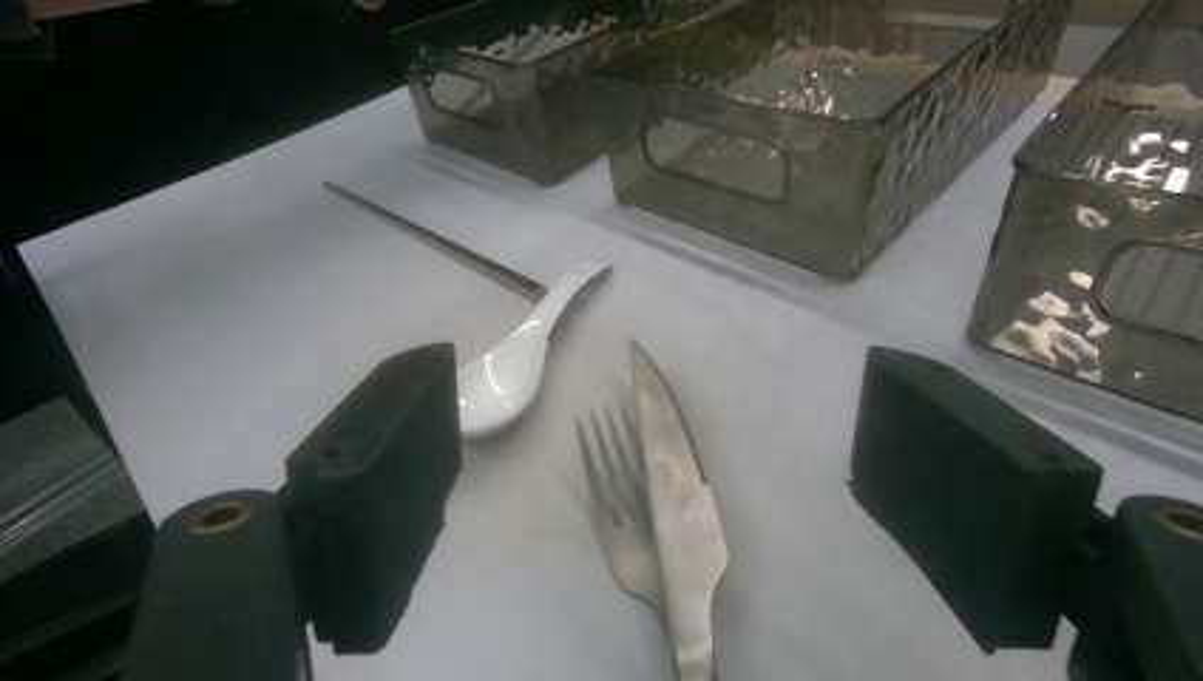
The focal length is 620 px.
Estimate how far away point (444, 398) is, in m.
0.091
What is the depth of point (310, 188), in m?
0.437
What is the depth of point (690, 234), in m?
0.330
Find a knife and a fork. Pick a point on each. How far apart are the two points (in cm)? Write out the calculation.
Knife: at (690, 546), depth ~ 18.0 cm
Fork: at (617, 475), depth ~ 22.2 cm
Offset in the image plane ~ 2.4 cm
Depth offset = 22.2 - 18.0 = 4.2 cm
Total distance = sqrt(offset in the image plane**2 + depth offset**2) = sqrt(2.4**2 + 4.2**2) = 4.8 cm
